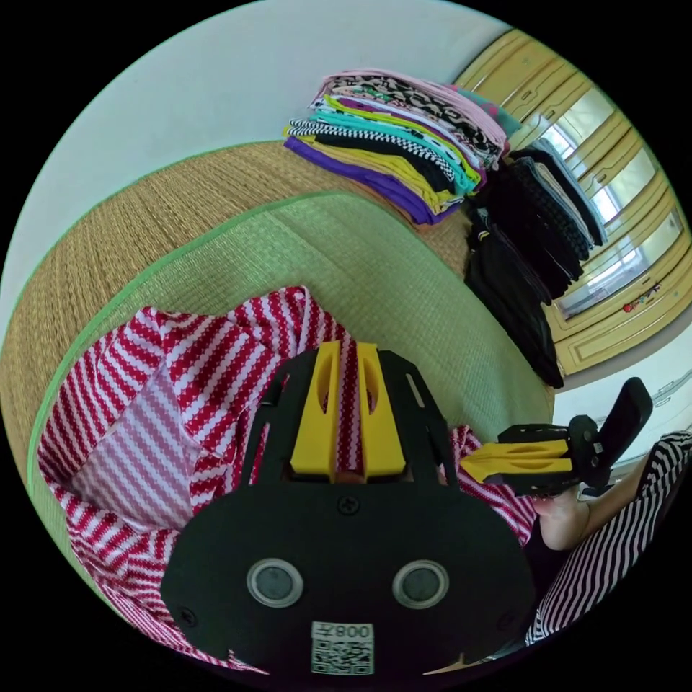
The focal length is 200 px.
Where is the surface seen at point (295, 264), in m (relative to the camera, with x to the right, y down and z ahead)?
(-0.059, -0.094, 0.201)

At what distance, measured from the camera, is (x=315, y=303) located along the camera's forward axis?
18.0 cm

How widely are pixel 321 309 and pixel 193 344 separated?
4.36 inches

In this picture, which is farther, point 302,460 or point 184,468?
point 184,468

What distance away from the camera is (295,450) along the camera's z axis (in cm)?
6.6

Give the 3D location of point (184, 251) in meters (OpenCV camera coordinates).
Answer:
(-0.176, -0.106, 0.155)

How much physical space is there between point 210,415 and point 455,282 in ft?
1.263

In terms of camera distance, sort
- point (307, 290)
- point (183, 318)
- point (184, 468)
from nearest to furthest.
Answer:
1. point (184, 468)
2. point (183, 318)
3. point (307, 290)

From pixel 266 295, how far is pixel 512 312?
45.5 cm

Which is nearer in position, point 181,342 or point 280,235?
point 181,342

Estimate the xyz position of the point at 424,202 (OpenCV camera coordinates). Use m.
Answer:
(0.129, -0.262, 0.284)

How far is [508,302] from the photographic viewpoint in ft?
1.125

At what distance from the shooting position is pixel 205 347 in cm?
12.8

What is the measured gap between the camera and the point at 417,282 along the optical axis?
0.269 metres

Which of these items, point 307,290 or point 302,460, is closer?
point 302,460

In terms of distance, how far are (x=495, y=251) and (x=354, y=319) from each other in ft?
1.576

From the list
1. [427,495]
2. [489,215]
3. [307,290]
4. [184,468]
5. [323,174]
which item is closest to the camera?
[427,495]

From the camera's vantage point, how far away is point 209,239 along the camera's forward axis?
6.71 inches

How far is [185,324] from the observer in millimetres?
123

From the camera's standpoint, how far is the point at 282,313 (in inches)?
6.60

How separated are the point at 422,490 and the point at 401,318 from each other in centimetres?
20.4

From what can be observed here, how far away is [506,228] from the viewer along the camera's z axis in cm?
47.3

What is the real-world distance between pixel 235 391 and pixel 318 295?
0.120 m
